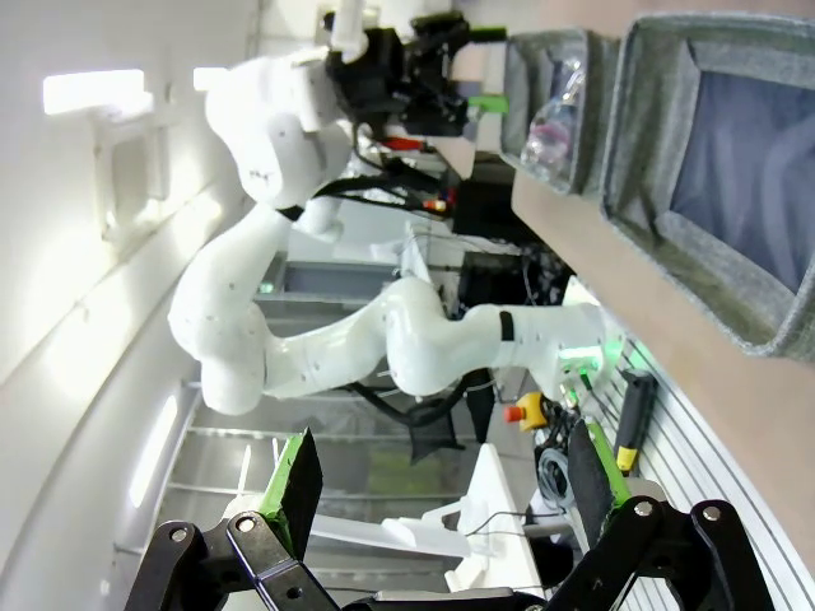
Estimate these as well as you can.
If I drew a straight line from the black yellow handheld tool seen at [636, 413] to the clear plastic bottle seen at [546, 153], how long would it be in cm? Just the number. 41.3
